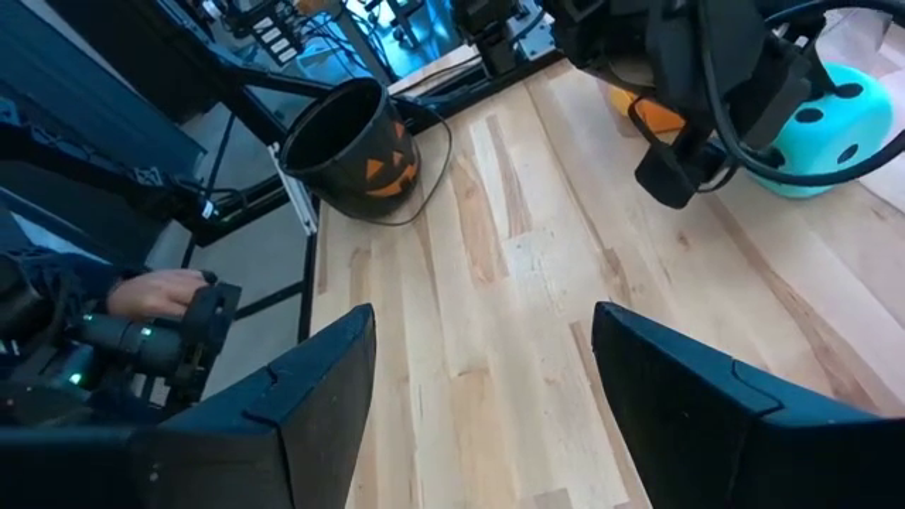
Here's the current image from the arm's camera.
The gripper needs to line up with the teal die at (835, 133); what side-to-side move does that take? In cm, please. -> From here, 27.8 cm right.
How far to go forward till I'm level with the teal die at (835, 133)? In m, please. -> Looks like 0.256 m.
